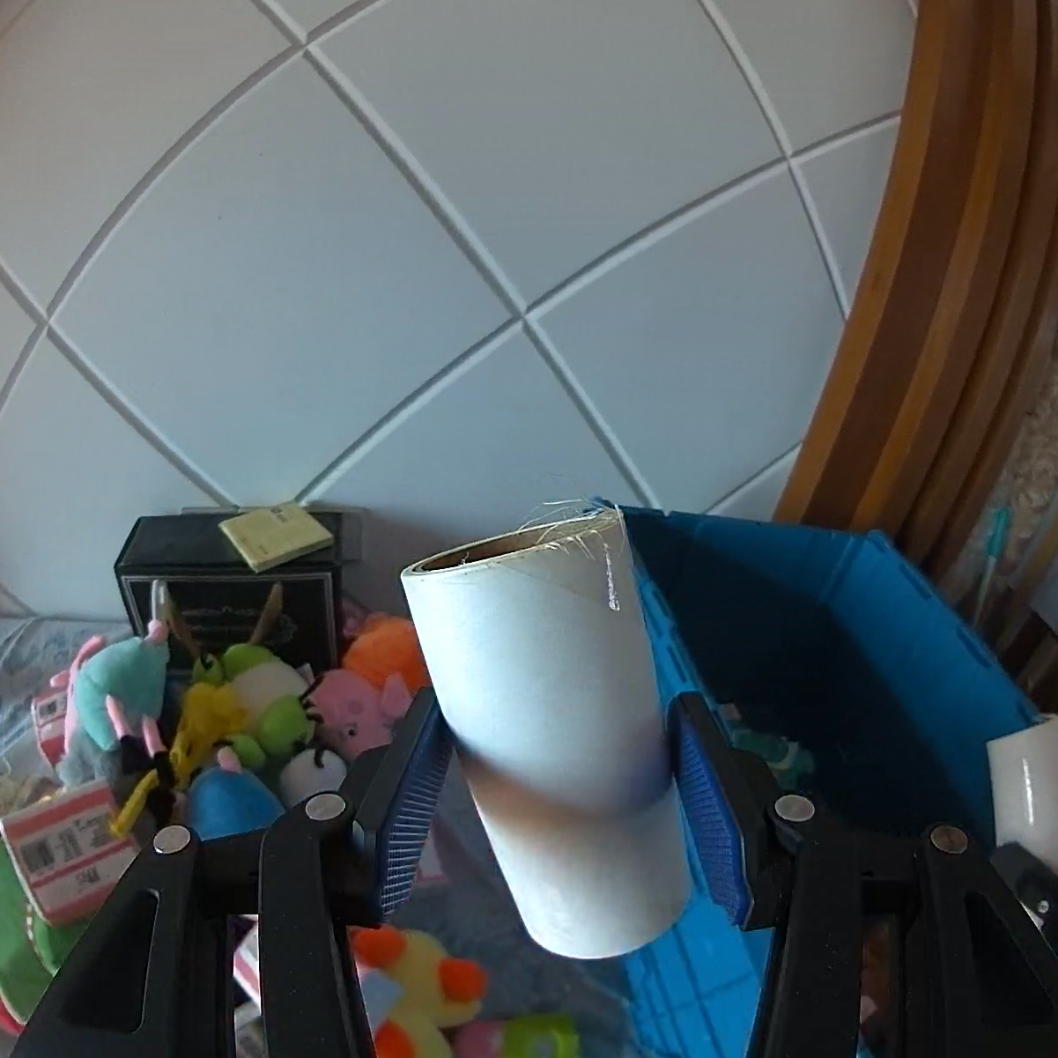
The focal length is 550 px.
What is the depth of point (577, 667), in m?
0.10
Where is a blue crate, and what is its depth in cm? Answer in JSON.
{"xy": [834, 648], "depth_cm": 67.1}
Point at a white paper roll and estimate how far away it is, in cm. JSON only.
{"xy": [530, 628], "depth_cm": 9.4}
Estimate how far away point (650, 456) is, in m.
0.75
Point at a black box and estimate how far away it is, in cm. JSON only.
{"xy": [212, 584], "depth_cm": 51.3}
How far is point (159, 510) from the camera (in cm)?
56.7
